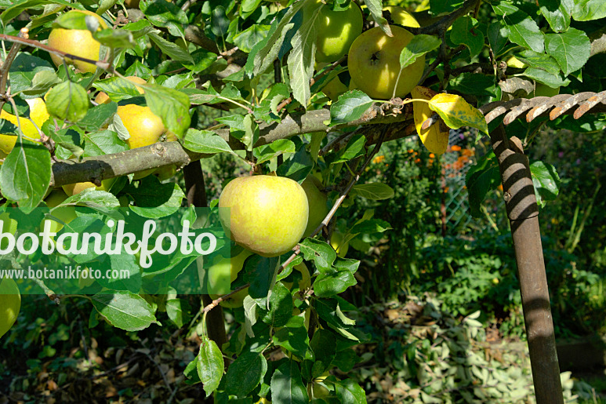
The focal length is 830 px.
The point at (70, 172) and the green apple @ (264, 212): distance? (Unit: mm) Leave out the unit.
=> 172
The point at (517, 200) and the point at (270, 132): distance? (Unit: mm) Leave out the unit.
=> 314
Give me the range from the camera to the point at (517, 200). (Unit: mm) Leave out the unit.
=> 929
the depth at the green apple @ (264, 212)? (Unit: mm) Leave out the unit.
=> 748
